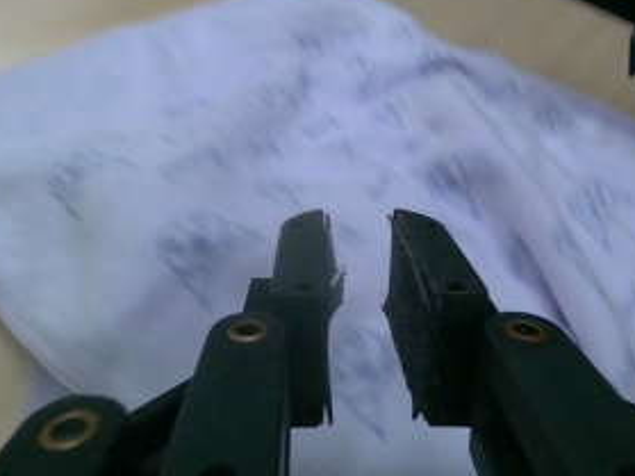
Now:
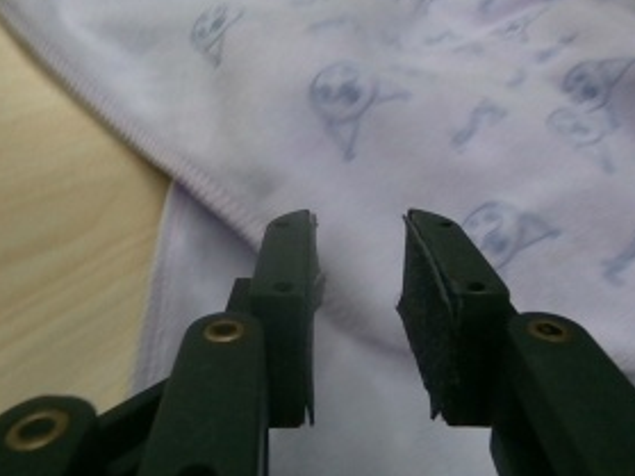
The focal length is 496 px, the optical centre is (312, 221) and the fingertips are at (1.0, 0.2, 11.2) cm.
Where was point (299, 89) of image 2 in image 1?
[163, 230]
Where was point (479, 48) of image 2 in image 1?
[352, 142]
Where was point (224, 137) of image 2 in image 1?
[79, 302]
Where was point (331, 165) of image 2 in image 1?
[188, 316]
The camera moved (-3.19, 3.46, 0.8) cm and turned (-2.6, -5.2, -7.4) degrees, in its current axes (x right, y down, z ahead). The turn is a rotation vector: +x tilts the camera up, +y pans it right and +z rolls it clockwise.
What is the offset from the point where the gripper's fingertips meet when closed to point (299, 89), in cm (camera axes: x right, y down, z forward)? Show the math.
Same point in image 1: (163, 230)
Lens distortion: small
Corrected for the turn = (163, 230) rotated by (2.6, 5.2, 7.4) degrees = (212, 192)
Disparity in y = 192 - 89 = 103 px
Pixels from centre = 192 - 221 = -29 px
Depth = (focal length · move down - pixels from centre · move ahead) / disparity = (496 · 3.46 - (-29) · 0.8) / 103 = (1716.16 - (-23.2)) / 103 = 1739.36 / 103 = 16.9 cm
Right of the camera = (x - centre x) · depth / focal length = (299 - 312) · 16.9 / 496 = -0.4 cm
Down from the camera = (y - centre y) · depth / focal length = (89 - 221) · 16.9 / 496 = -4.5 cm
From the fingertips = (right, down, depth) - fingertips = (-0.4, -4.5, 16.9) - (1.0, 0.2, 11.2) = (-1.4, -4.7, 5.7) cm
Between the fingers? no
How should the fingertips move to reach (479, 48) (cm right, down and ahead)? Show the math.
Same point in image 1: (352, 142)
Lens distortion: small
Corrected for the turn = (352, 142) rotated by (2.6, 5.2, 7.4) degrees = (410, 127)
Disparity in y = 127 - 48 = 79 px
Pixels from centre = 127 - 221 = -94 px
Depth = (focal length · move down - pixels from centre · move ahead) / disparity = (496 · 3.46 - (-94) · 0.8) / 79 = (1716.16 - (-75.2)) / 79 = 1791.36 / 79 = 22.7 cm
Right of the camera = (x - centre x) · depth / focal length = (479 - 312) · 22.7 / 496 = 7.6 cm
Down from the camera = (y - centre y) · depth / focal length = (48 - 221) · 22.7 / 496 = -7.9 cm
From the fingertips = (right, down, depth) - fingertips = (7.6, -7.9, 22.7) - (1.0, 0.2, 11.2) = (6.6, -8.1, 11.5) cm
Between the fingers? no
